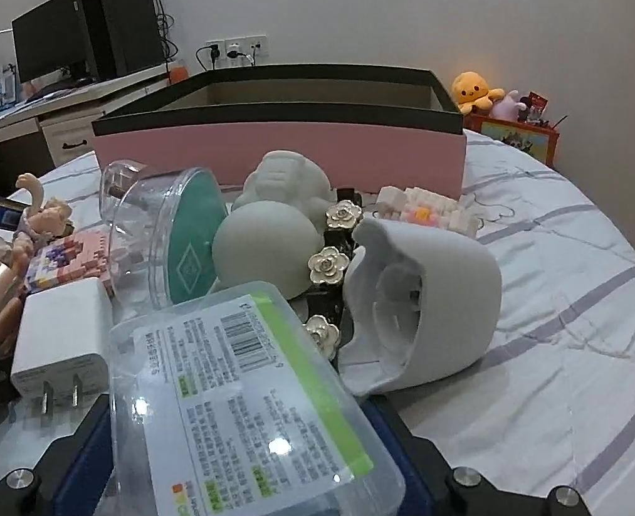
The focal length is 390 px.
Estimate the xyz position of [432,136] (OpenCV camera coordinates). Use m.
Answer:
(0.070, -0.072, 0.215)

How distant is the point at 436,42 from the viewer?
3.758 ft

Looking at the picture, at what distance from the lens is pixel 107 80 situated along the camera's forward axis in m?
1.085

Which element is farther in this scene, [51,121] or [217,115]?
[51,121]

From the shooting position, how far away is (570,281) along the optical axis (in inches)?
6.49

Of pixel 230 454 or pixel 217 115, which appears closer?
pixel 230 454

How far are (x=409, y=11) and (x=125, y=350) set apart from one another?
138.8cm

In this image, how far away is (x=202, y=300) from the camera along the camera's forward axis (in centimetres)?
11.1

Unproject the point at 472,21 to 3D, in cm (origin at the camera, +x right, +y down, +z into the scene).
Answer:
(57.0, -80.8, 106.8)

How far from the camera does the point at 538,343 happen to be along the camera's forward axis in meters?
0.134

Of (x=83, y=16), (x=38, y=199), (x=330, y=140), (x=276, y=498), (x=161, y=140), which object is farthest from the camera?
(x=83, y=16)

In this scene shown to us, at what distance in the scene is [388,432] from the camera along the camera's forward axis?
0.085 m

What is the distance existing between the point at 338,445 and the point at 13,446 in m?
0.110

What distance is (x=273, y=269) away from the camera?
0.144 m

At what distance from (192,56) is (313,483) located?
1.580 meters

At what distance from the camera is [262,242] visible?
144 millimetres

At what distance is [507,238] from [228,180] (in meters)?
0.182

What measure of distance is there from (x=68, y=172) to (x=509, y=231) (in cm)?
37.4

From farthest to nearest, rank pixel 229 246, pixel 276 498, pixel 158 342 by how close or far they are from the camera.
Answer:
1. pixel 229 246
2. pixel 158 342
3. pixel 276 498

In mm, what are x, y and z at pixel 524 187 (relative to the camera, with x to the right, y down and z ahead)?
(154, -54, 254)

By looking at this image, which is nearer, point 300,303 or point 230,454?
point 230,454

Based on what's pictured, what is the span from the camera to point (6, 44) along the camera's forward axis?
133.4 centimetres

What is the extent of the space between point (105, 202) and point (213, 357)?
0.513 feet
